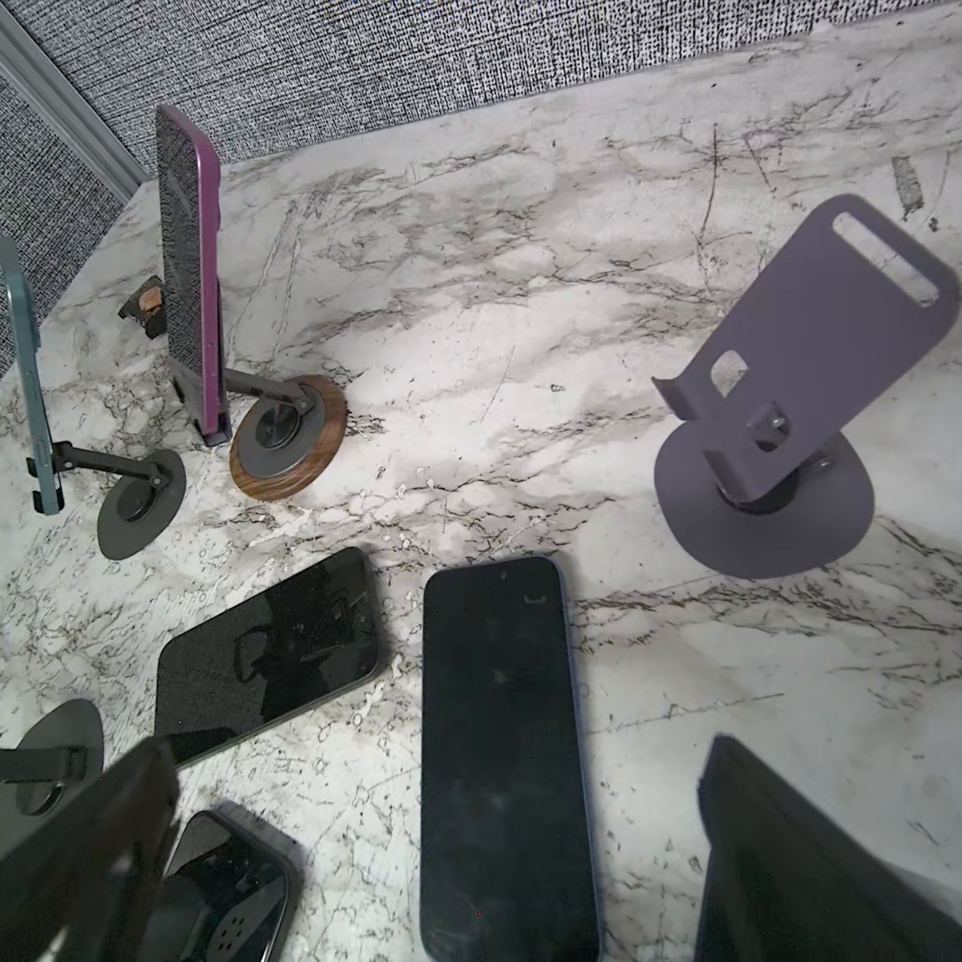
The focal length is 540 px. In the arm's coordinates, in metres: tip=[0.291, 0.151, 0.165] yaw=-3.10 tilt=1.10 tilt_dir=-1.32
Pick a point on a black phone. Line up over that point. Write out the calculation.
Black phone: pixel (509, 890)
Where the gripper would land: (589, 820)
Gap right in the picture ≈ -0.033 m
Gap up in the picture ≈ -0.022 m
Picture right, in the arm's axes = (cos(yaw), sin(yaw)) = (cos(-3.10), sin(-3.10)) = (-0.999, -0.042)
Picture up, in the arm's axes = (-sin(yaw), cos(yaw)) = (0.042, -0.999)
Move = gap right × picture right + gap up × picture up = -0.033 × (-0.999, -0.042) + (-0.022) × (0.042, -0.999) = (0.032, 0.023) m
New position = tip + move = (0.291, 0.151) + (0.032, 0.023) = (0.323, 0.174) m
Distance to move = √(0.032² + 0.023²) = 0.039 m
Lined up already (within 0.02 m)? 0.039 ≥ 0.02, so no
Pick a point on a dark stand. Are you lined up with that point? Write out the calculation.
Dark stand: pixel (787, 529)
Where the gripper would land: (589, 820)
Gap right in the picture ≈ 0.100 m
Gap up in the picture ≈ 0.100 m
Picture right, in the arm's axes = (cos(yaw), sin(yaw)) = (cos(-3.10), sin(-3.10)) = (-0.999, -0.042)
Picture up, in the arm's axes = (-sin(yaw), cos(yaw)) = (0.042, -0.999)
Move = gap right × picture right + gap up × picture up = 0.100 × (-0.999, -0.042) + 0.100 × (0.042, -0.999) = (-0.096, -0.104) m
New position = tip + move = (0.291, 0.151) + (-0.096, -0.104) = (0.195, 0.047) m
Distance to move = √((-0.096)² + (-0.104)²) = 0.142 m
Lined up (within 0.02 m)? 0.142 ≥ 0.02, so no
